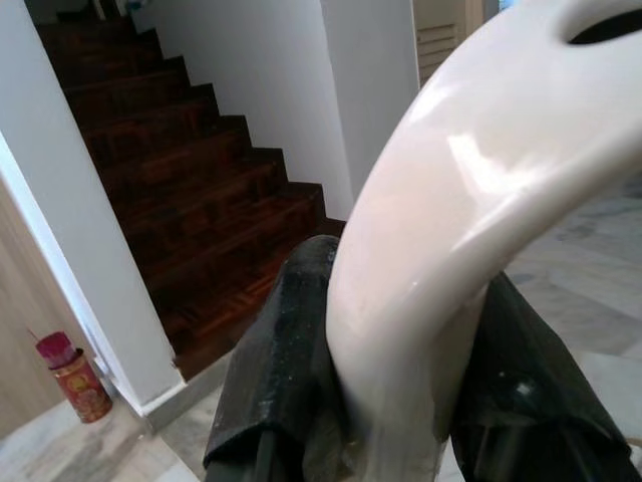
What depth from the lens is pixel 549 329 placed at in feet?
0.228

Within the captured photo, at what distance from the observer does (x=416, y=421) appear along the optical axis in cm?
6.2

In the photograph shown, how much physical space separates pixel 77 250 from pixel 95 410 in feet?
1.977

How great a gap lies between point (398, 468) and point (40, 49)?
3.629ft

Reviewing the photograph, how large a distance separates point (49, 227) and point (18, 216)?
41.5cm

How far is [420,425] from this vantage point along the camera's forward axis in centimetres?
6.4

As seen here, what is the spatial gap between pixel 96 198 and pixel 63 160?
108mm

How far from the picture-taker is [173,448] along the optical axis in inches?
43.57

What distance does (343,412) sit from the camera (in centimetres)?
6.3

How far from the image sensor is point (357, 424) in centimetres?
6.3

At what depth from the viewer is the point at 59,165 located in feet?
2.986

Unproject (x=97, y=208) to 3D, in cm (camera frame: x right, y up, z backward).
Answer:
(-54.2, 6.6, -97.0)

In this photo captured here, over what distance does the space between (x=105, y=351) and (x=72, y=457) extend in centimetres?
31.3

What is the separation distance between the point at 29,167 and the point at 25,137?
0.064 metres

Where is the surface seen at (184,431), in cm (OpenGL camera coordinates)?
(-39.9, -56.3, -115.8)

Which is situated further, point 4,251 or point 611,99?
point 4,251

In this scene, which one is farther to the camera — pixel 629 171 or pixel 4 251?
pixel 4 251

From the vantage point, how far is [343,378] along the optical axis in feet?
0.197

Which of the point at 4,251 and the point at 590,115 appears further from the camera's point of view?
the point at 4,251

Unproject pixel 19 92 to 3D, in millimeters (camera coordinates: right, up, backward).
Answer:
(-644, 303, -855)

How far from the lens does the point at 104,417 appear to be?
1.270m
